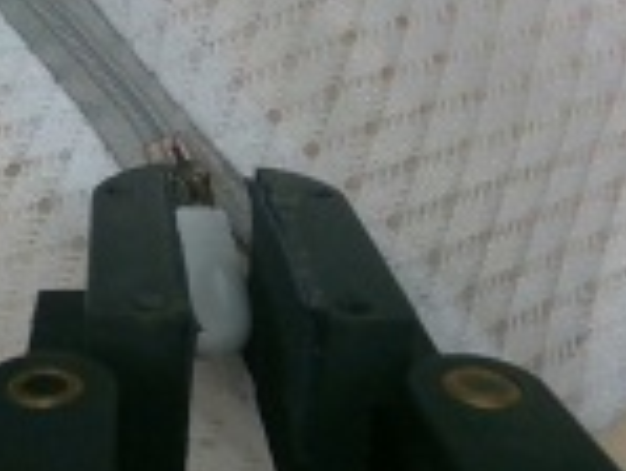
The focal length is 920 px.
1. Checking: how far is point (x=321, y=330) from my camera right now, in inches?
2.9 in from the camera.
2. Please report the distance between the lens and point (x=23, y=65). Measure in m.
Roughly 0.121 m from the viewpoint.
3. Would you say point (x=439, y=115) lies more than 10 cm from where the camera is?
yes
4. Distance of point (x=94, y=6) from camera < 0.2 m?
yes
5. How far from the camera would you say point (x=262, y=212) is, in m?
That's 0.093 m.
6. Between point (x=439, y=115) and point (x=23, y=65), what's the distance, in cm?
roughly 6.0 cm
